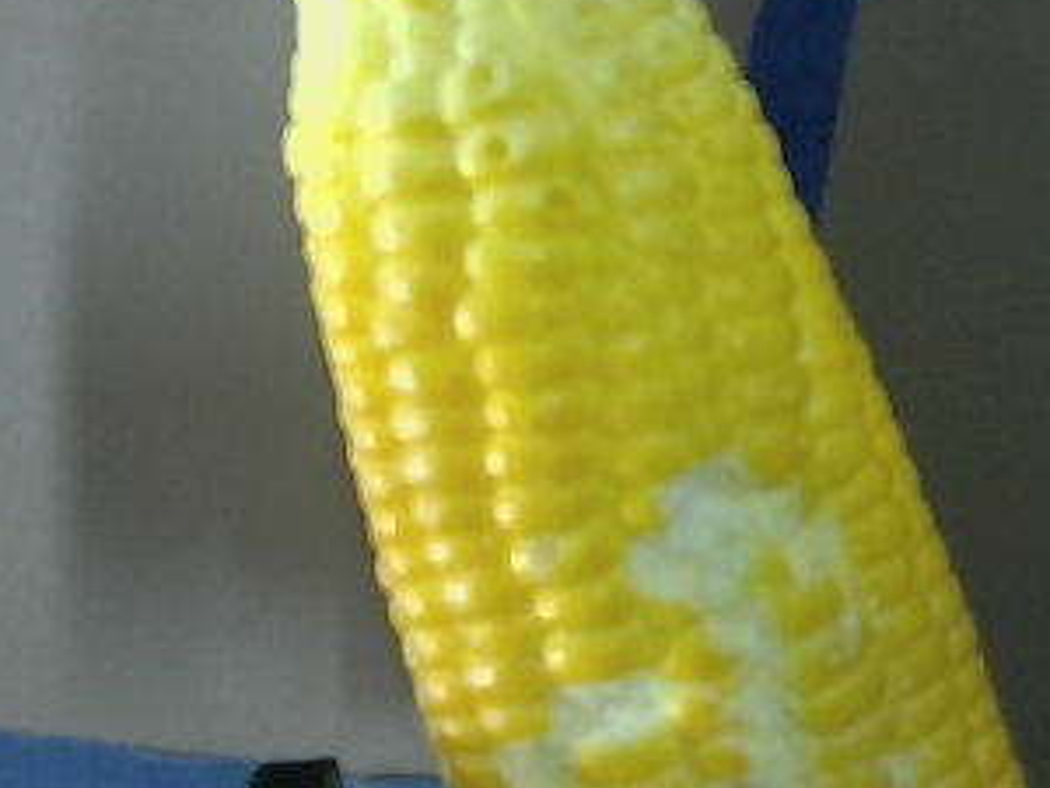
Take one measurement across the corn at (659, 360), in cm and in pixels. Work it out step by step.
Actual size ≈ 4.2 cm
Endpoints: (353, 463), (838, 301)
Size in pixels = √((838 − 353)² + (463 − 301)²) = 511 px
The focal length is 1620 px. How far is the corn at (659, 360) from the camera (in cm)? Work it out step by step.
Depth = focal length × actual size / size in pixels = 1620 × 4.2 / 511 = 13.3 cm
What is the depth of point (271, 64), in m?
0.161
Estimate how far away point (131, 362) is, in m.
0.166
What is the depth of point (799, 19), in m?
0.164
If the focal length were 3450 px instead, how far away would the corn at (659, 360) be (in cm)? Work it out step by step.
Depth = focal length × actual size / size in pixels = 3450 × 4.2 / 511 = 28.4 cm
